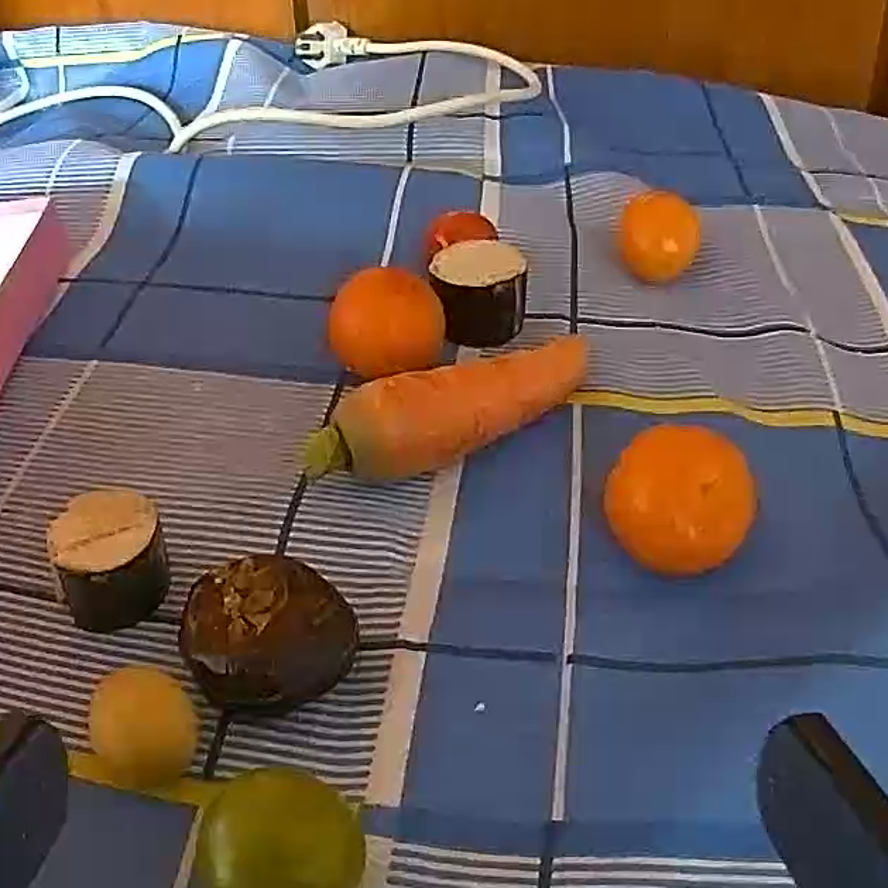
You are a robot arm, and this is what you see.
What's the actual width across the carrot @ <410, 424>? About 27 mm, judging by the image.
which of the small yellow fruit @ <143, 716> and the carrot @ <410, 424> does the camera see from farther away The carrot is further.
